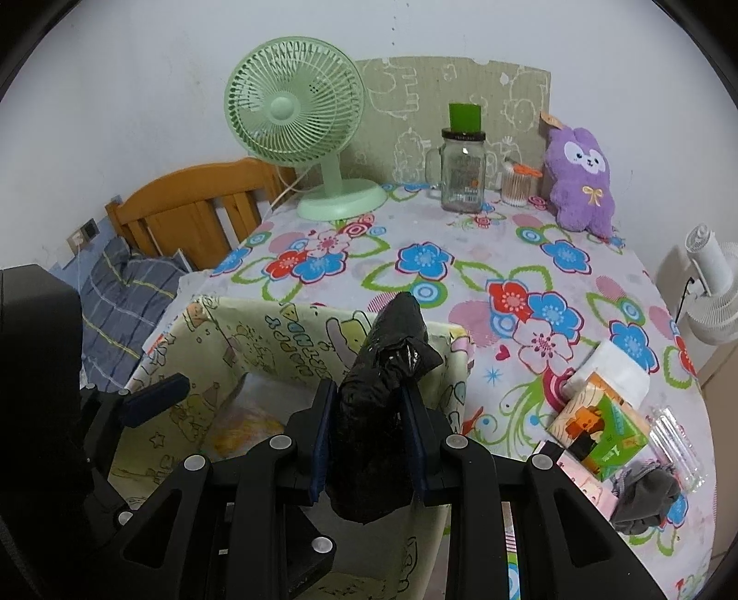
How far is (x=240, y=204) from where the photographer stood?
669mm

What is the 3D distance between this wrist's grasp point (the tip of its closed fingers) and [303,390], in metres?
0.110

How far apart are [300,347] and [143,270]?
0.939 metres

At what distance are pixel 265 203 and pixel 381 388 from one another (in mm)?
716

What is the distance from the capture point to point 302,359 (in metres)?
0.198

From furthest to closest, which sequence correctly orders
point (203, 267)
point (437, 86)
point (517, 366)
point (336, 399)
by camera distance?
1. point (203, 267)
2. point (437, 86)
3. point (517, 366)
4. point (336, 399)

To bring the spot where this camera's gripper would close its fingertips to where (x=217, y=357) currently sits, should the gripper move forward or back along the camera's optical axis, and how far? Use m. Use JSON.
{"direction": "forward", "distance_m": 0.080}

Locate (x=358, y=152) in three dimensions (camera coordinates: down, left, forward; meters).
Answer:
(-0.355, 0.017, 0.544)

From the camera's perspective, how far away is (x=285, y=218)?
512 millimetres

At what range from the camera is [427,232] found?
406 mm

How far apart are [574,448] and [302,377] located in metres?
0.221

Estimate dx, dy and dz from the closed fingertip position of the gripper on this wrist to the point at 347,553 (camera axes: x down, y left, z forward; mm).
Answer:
(116, 14, 6)

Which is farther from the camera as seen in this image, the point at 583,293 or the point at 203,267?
the point at 203,267

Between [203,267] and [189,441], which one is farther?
[203,267]

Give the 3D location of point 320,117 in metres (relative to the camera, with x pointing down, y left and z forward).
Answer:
(-0.271, 0.063, 0.316)

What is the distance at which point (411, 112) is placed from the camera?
0.454 metres

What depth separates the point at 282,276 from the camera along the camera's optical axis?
37.1 cm

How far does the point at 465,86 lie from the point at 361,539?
65.5cm

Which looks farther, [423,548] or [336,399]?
[336,399]

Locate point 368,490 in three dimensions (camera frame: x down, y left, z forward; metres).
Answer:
(0.071, -0.001, 0.100)

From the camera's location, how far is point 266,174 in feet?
1.908

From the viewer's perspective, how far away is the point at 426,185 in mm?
547

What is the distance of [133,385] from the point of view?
0.138 metres

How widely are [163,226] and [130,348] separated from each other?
0.452 meters

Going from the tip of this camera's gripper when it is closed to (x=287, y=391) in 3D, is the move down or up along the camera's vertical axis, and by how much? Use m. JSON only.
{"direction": "down", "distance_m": 0.026}

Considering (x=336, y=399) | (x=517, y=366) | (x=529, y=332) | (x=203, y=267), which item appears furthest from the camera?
(x=203, y=267)

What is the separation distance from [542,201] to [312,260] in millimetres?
471
